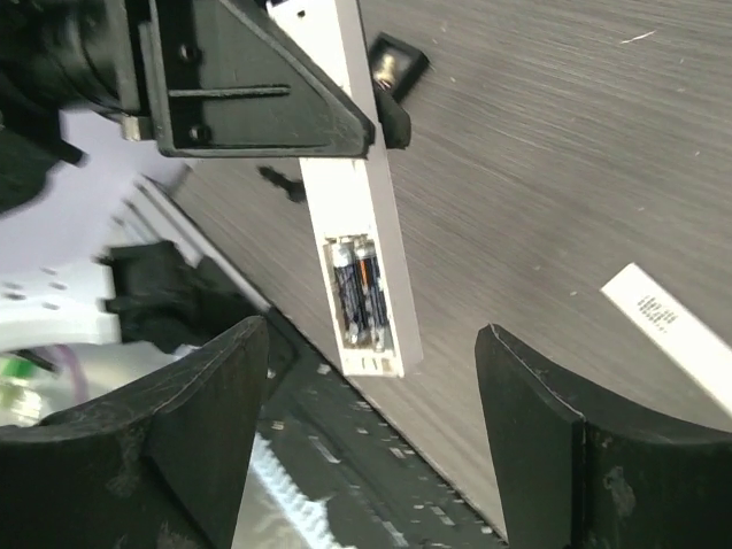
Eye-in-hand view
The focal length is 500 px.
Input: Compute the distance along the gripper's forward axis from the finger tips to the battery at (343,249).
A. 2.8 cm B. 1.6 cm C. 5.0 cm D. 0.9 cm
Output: C.
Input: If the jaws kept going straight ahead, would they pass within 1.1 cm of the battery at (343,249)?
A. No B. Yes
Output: A.
